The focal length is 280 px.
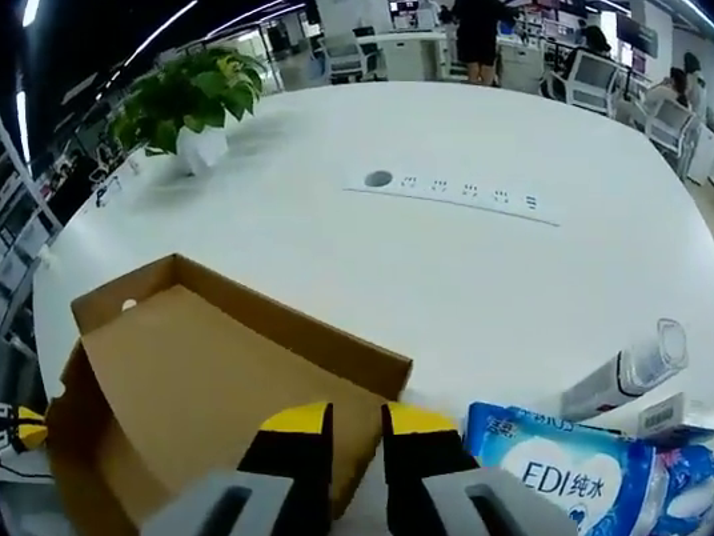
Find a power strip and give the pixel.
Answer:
(454, 190)

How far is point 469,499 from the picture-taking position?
0.046 meters

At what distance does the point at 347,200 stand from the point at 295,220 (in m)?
0.073

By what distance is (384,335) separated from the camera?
9.29 inches

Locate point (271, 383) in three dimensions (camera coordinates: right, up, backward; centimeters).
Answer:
(-6.1, -8.1, -17.9)

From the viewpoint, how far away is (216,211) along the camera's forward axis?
42.6cm

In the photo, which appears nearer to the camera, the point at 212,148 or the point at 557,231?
the point at 557,231

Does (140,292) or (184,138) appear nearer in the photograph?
(140,292)

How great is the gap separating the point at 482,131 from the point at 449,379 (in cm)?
45.3

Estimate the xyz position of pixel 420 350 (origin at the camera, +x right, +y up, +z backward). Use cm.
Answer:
(5.2, -6.7, -22.1)

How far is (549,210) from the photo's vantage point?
293mm

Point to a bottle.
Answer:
(628, 370)

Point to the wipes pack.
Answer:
(588, 479)

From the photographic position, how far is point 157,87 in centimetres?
35.1

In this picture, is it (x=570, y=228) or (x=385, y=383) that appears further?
(x=570, y=228)

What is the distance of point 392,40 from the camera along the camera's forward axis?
212.1cm

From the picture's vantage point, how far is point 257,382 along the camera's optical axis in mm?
178

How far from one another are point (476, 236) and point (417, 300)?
0.105m

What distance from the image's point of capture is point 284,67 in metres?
4.041

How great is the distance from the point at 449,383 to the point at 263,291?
20.9 cm
